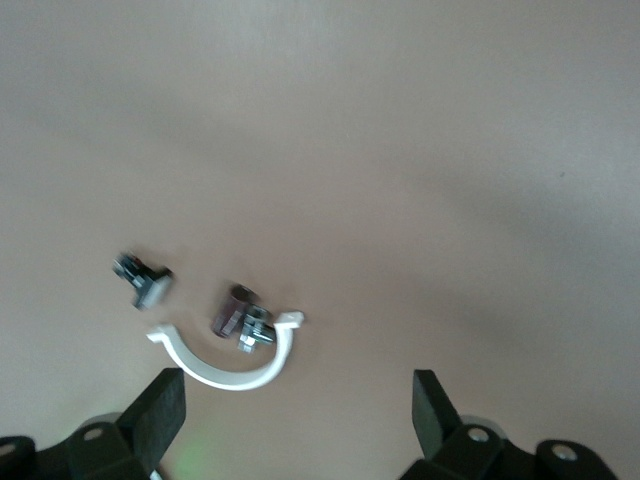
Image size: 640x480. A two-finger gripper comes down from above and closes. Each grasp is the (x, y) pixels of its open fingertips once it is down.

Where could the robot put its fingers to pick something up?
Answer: [[243, 360], [260, 391]]

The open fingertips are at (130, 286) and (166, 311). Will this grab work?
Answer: Yes

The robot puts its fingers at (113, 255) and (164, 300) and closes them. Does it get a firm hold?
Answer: Yes

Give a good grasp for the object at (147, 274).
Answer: [[111, 261], [167, 296]]

